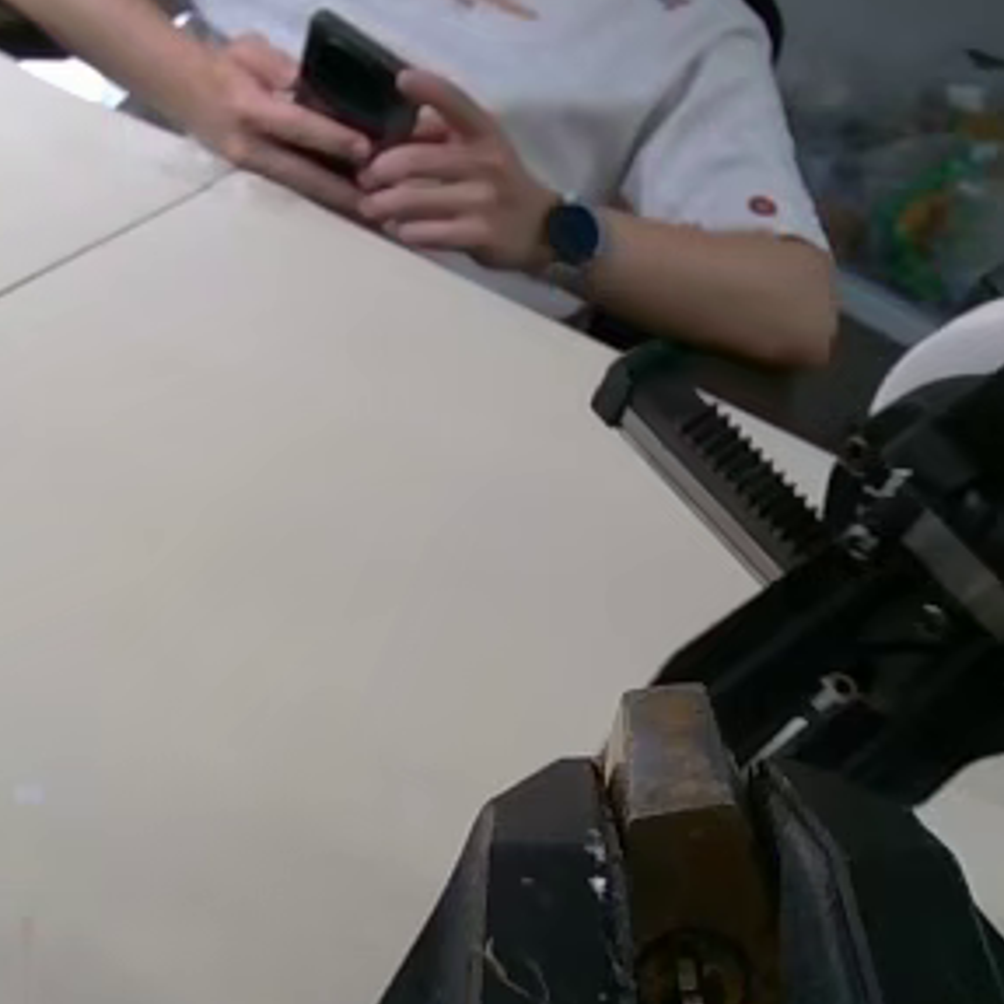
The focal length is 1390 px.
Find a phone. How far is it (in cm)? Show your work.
Location: (351, 71)
Edge pixels: (305, 50), (413, 115)
Span in the image = sqrt((413 - 305)^2 + (115 - 50)^2) = 126 px
Actual span: about 6.3 cm
Distance = focal length * actual span / span in the image = 1390 * 6.3 / 126 = 69.5 cm
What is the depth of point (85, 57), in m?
0.800
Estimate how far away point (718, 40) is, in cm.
94.4
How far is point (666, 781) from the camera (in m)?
0.096
